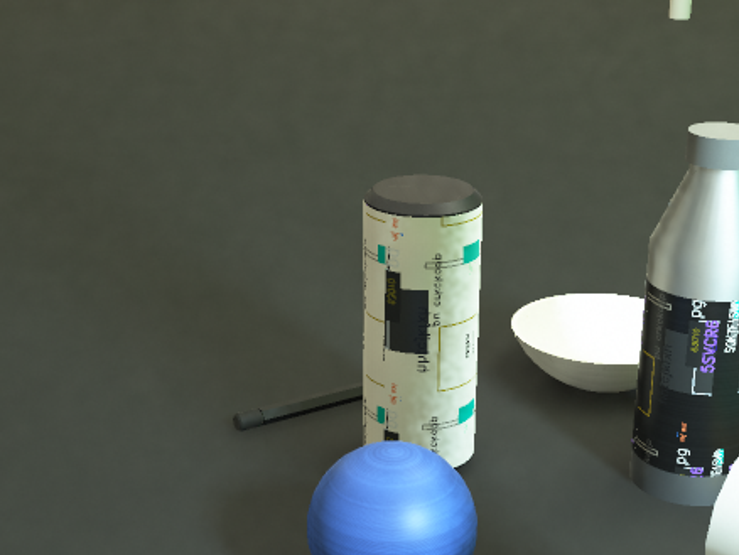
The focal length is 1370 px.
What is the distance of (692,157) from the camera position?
0.58 meters

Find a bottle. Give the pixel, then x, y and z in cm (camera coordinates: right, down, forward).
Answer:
(702, 323), at (14.3, 1.9, 58.3)

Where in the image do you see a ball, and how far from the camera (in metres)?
(392, 527), 0.499 metres

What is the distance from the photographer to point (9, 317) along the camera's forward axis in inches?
32.46

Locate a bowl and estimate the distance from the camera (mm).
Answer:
(584,338), 776 mm

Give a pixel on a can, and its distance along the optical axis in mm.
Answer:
(422, 312), 604 mm

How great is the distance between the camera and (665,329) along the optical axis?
1.947ft

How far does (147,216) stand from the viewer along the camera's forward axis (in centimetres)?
101.1

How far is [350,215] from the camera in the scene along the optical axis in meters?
1.02

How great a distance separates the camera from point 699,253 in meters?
0.57

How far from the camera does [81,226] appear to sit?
0.99 meters
